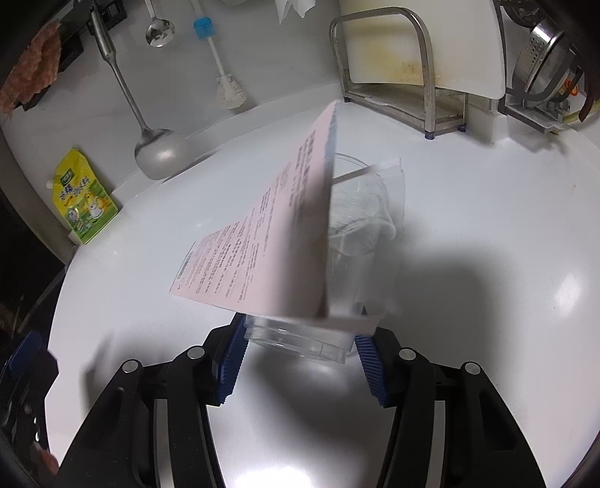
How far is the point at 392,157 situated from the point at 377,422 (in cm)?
23.0

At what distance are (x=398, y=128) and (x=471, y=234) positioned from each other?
191 millimetres

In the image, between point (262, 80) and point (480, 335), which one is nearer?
point (480, 335)

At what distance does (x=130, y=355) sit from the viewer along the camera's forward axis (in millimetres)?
145

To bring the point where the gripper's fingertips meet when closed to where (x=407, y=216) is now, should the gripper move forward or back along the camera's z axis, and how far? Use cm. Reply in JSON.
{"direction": "forward", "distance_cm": 3.2}

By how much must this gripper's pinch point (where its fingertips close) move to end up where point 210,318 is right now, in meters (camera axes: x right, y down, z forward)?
(-0.065, 0.008, 0.021)

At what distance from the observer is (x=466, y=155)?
0.624 feet

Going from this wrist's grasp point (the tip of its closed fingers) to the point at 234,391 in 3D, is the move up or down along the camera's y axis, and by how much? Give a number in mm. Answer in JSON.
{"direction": "down", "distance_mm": 43}

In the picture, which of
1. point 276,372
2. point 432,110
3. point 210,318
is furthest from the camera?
point 432,110

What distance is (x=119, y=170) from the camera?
308mm

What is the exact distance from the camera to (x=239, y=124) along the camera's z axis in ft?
1.132

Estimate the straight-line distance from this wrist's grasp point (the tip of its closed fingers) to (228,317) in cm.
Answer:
5.3

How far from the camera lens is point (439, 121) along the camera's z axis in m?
0.209

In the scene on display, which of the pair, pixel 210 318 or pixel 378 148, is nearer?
pixel 210 318

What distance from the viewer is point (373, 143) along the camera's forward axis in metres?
0.238

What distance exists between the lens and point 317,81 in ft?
1.084

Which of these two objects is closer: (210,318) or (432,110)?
(210,318)

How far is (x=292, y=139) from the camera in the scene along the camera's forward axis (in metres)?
0.292

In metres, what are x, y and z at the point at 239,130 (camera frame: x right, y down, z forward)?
(-0.109, -0.221, 0.351)

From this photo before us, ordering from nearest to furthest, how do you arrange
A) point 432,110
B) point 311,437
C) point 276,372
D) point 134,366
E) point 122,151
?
1. point 134,366
2. point 311,437
3. point 276,372
4. point 432,110
5. point 122,151

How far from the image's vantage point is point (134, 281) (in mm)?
201

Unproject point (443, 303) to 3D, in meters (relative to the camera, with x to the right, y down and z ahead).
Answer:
(0.084, 0.028, 0.116)

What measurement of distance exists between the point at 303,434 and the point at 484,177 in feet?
0.847

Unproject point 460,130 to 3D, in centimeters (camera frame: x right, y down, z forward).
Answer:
(21.6, -17.1, 22.2)

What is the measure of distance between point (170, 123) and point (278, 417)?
42.5 cm

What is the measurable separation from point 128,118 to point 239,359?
0.419 meters

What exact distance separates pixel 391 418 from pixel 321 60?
47.9 centimetres
